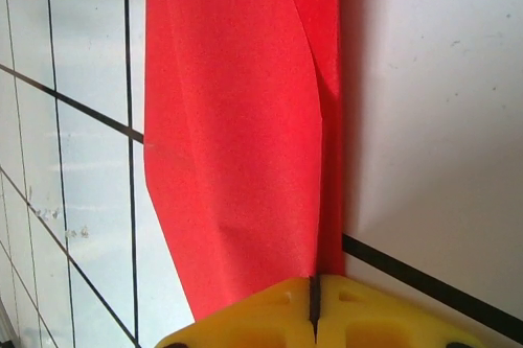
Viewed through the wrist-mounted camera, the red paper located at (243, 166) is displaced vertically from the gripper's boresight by 0.023 m up.
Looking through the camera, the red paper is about 0.101 m away.
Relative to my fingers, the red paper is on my left.
